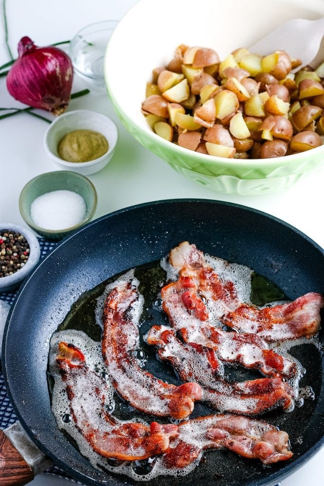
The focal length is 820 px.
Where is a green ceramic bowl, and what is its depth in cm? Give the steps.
Location: (57, 185)
Edge pixels: (20, 208), (94, 188)
Size in the image = √((94 - 20)² + (208 - 188)²) = 77 px
True size ≈ 7.7 cm
Depth = focal length × true size / size in the image = 820 × 7.7 / 77 = 82.0 cm
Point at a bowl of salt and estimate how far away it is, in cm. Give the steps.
Location: (58, 203)
Edge pixels: (21, 213), (96, 193)
Size in the image = √((96 - 21)² + (213 - 193)²) = 78 px
True size ≈ 7.7 cm
Depth = focal length × true size / size in the image = 820 × 7.7 / 78 = 80.9 cm
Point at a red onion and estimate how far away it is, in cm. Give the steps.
Location: (41, 77)
Edge pixels: (19, 42), (62, 113)
Size in the image = √((62 - 19)² + (113 - 42)²) = 83 px
True size ≈ 8.7 cm
Depth = focal length × true size / size in the image = 820 × 8.7 / 83 = 86.0 cm
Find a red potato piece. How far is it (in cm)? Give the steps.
Location: (278, 126)
Edge pixels: (263, 120), (291, 133)
Size in the image = √((291 - 263)² + (133 - 120)²) = 31 px
True size ≈ 3.0 cm
Depth = focal length × true size / size in the image = 820 × 3.0 / 31 = 79.4 cm
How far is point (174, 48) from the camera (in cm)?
85.0
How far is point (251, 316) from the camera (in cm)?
74.5
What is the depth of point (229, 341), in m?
0.73
